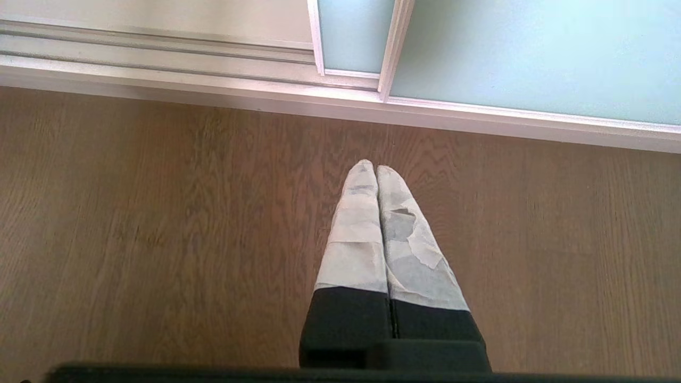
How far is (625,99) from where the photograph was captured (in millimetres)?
508

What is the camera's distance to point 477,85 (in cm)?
51.6

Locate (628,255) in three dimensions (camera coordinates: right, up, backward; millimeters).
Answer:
(518, -112, -621)

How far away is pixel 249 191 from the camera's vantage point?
0.626 m

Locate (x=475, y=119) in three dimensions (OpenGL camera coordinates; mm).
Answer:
(233, 129, -600)

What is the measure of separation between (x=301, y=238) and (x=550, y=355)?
472 millimetres

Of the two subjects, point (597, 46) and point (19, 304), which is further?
point (19, 304)

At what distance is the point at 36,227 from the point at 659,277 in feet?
3.667

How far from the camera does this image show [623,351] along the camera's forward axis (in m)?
0.590

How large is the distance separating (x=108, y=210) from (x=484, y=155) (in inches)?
27.45

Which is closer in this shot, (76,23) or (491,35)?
(491,35)

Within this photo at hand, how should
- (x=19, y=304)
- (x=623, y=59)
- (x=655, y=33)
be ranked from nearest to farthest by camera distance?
(x=655, y=33) < (x=623, y=59) < (x=19, y=304)

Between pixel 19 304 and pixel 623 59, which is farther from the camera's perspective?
pixel 19 304

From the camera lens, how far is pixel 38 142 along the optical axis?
63.8cm

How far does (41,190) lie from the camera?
0.621m

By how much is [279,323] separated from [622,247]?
2.068 ft

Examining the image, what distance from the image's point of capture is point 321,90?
0.596m

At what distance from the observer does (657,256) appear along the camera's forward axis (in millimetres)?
622

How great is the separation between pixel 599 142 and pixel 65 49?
987 millimetres

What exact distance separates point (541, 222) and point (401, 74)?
38.0cm

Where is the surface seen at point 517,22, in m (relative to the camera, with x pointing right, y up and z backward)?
(0.195, 0.190, -0.381)

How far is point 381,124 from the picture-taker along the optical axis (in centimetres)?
65.1

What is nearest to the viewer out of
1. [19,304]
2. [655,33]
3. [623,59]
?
[655,33]
